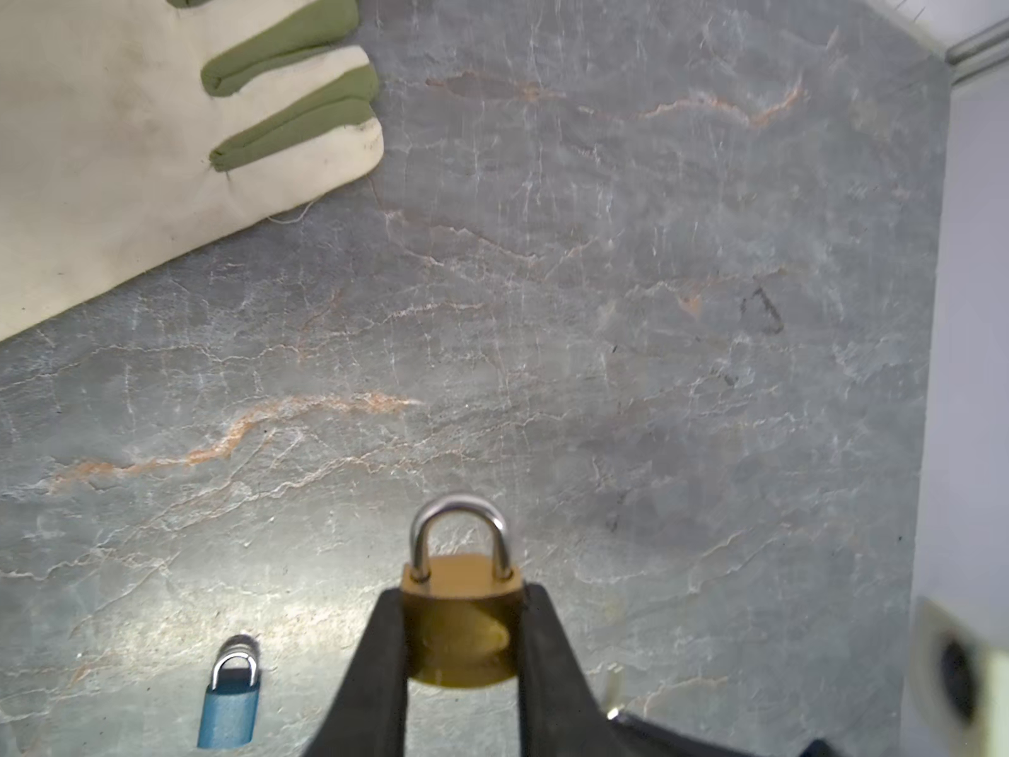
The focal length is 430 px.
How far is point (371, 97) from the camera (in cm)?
23.6
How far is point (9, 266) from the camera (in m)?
0.19
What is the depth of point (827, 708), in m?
0.36
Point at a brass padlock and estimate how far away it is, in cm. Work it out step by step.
Position in the image: (463, 592)
Edge pixels: (401, 590), (523, 590)
Span in the image = 523 - 401 = 122 px
True span ≈ 2.4 cm
Depth = focal length · true span / span in the image = 430 · 2.4 / 122 = 8.5 cm
